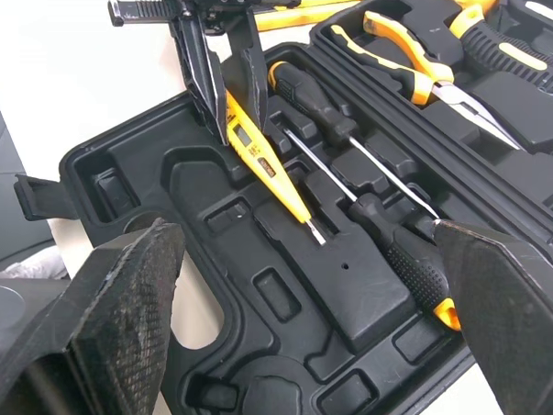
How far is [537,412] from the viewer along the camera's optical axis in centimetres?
6.0

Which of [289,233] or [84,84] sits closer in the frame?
[289,233]

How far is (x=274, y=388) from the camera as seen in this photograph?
6.28 inches

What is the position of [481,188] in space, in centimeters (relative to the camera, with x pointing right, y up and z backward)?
(11.1, 1.0, -19.3)

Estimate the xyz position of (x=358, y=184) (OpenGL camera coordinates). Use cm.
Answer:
(4.7, 1.4, -20.9)

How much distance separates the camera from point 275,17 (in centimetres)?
31.0

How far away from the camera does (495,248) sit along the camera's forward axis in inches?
2.78

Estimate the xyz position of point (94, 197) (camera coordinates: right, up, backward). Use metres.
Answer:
(-0.111, 0.006, -0.220)

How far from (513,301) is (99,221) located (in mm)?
199

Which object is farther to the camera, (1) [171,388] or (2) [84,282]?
(1) [171,388]

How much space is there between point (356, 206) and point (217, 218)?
0.083m

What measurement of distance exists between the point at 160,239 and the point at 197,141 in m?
0.161

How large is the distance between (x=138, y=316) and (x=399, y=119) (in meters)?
0.200

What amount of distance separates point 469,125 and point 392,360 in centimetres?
14.8

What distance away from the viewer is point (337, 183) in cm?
21.1

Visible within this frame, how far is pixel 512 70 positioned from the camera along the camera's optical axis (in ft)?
0.773

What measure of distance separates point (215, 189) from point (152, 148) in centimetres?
5.1

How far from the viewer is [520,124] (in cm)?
21.2

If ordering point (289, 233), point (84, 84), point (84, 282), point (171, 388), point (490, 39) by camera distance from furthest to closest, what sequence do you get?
point (84, 84)
point (490, 39)
point (289, 233)
point (171, 388)
point (84, 282)

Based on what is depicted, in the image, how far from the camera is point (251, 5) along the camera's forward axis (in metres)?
0.213

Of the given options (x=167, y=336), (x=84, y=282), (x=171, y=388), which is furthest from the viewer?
(x=171, y=388)

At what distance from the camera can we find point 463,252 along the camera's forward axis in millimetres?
83
